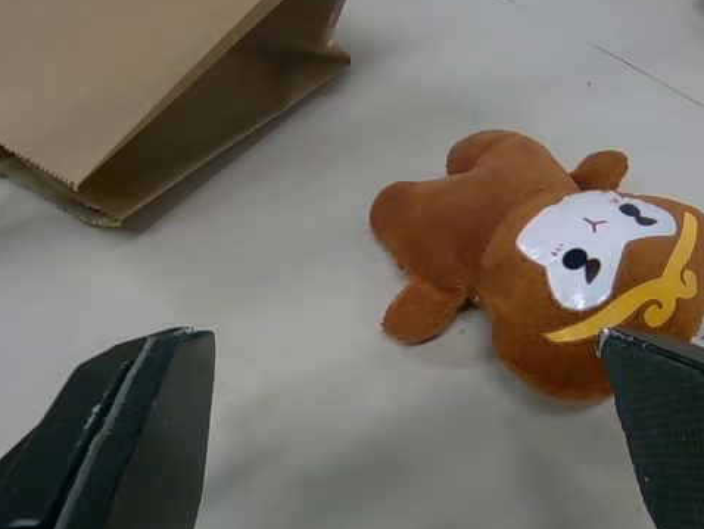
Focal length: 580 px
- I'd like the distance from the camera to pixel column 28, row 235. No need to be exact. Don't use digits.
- eight inches
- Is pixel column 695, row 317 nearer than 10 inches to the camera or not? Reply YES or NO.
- YES
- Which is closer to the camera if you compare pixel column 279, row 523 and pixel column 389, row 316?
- pixel column 279, row 523
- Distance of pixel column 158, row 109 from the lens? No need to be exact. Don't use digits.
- seven inches
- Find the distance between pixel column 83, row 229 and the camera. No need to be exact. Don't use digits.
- eight inches
